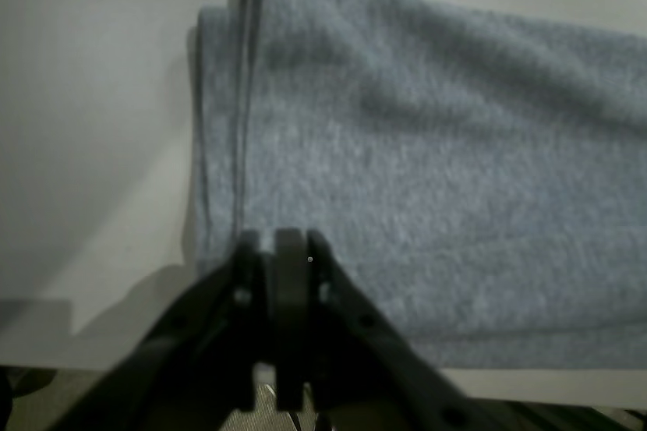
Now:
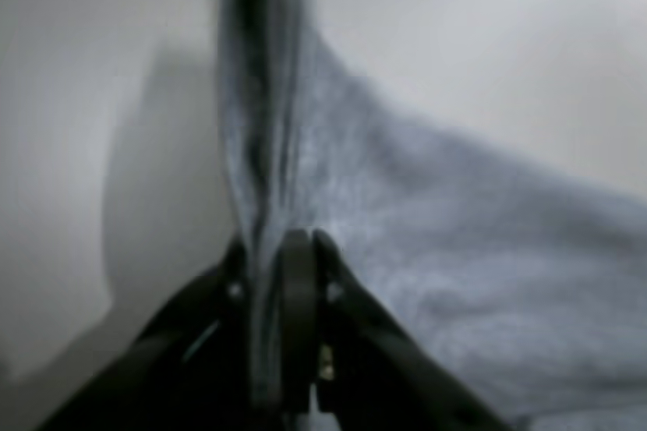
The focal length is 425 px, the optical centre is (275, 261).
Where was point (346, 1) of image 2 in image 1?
out of view
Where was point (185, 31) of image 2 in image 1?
out of view
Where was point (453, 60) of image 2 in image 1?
out of view
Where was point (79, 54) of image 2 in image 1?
out of view
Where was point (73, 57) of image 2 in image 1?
out of view
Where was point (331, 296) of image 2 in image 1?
on the gripper
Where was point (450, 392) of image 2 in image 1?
on the gripper
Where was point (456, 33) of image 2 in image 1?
out of view
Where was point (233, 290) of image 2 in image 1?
on the gripper
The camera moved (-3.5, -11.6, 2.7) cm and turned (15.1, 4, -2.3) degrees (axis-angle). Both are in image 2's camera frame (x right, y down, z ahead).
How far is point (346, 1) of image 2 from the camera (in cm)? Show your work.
Match in image 1: out of view, so can't triangulate
Depth ≈ 17.2 cm
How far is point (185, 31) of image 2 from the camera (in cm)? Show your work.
Match in image 1: out of view, so can't triangulate
Depth ≈ 16.1 cm
